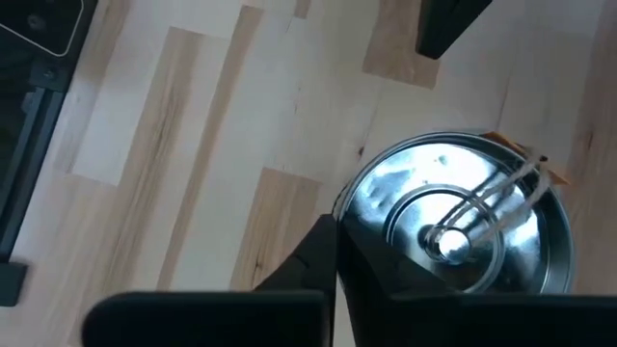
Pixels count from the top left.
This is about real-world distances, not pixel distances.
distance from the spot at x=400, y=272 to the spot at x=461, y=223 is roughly 2.9 inches
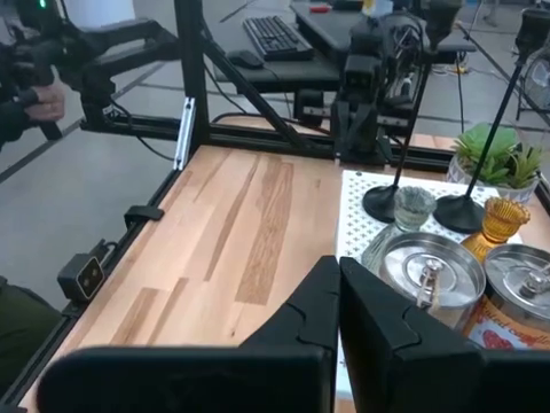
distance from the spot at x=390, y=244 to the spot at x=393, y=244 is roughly 0.1 inches
